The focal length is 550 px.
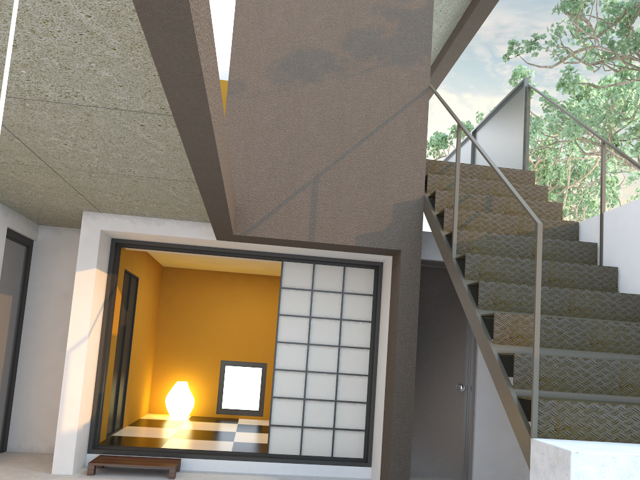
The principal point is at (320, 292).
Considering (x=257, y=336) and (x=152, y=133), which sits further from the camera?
(x=257, y=336)

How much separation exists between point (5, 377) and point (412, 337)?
3.73 metres

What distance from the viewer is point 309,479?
4914mm

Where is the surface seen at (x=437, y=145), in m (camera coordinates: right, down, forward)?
(2.37, -2.95, 11.08)

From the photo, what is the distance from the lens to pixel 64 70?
223 cm

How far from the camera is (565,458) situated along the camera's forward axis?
91.9 inches

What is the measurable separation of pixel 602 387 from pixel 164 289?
20.2 ft

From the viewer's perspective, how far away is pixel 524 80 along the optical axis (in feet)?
18.2

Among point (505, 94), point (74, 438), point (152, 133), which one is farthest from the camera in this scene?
point (505, 94)

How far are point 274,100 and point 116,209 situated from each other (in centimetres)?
161

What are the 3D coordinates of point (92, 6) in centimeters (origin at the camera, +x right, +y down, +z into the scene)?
(-74, -93, 179)

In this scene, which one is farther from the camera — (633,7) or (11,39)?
(633,7)

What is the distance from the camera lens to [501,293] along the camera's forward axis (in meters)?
3.48

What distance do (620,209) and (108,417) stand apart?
4.89 meters

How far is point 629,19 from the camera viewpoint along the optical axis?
543cm

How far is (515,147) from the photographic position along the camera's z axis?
5.69 metres

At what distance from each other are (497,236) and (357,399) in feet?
6.99

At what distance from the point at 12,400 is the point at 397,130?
4359 mm

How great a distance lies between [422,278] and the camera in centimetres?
512

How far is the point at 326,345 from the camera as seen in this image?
17.4 ft

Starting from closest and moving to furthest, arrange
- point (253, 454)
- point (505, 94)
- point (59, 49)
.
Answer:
point (59, 49) < point (253, 454) < point (505, 94)

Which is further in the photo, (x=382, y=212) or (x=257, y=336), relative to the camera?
(x=257, y=336)

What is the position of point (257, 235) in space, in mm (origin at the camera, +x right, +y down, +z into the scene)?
(-513, -469, 4556)
